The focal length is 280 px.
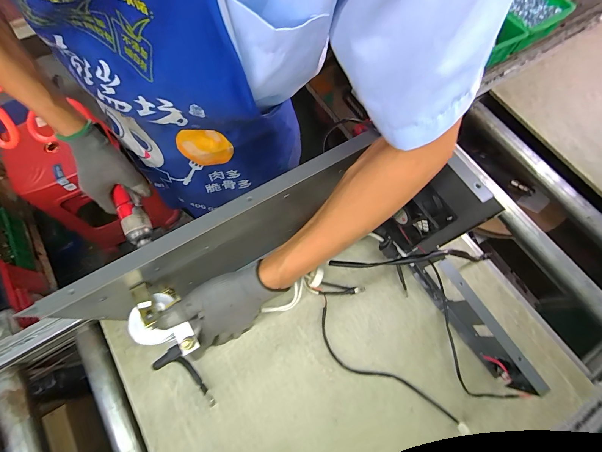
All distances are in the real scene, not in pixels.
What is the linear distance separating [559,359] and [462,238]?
0.273 m

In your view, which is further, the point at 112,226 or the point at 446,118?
the point at 112,226

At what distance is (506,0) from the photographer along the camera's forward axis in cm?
17.8

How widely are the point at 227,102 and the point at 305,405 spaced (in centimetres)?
48.9

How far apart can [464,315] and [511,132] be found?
507 mm

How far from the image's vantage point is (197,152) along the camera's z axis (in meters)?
0.429

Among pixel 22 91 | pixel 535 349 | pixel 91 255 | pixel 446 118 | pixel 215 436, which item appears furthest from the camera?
pixel 91 255

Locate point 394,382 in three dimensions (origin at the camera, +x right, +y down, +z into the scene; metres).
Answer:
(0.168, 0.282, 0.500)

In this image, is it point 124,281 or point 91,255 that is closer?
point 124,281

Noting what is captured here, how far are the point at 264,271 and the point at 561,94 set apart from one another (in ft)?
2.950

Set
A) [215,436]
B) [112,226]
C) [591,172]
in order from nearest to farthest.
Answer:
[215,436] → [591,172] → [112,226]

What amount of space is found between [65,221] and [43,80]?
33.12 inches

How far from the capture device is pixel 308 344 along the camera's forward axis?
52.0cm

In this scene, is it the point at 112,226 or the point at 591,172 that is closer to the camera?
the point at 591,172

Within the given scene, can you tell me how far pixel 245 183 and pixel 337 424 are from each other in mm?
455

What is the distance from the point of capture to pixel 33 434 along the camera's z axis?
48.5 centimetres

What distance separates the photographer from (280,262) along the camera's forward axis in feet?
1.073

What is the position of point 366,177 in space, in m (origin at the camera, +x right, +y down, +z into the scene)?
(0.066, -0.048, 0.278)

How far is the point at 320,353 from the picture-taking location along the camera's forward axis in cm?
51.5

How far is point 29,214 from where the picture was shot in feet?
3.332

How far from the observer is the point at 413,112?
0.222 metres

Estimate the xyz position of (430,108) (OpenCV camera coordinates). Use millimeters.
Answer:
(103, -93, 220)

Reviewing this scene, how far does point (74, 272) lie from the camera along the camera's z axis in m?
1.207
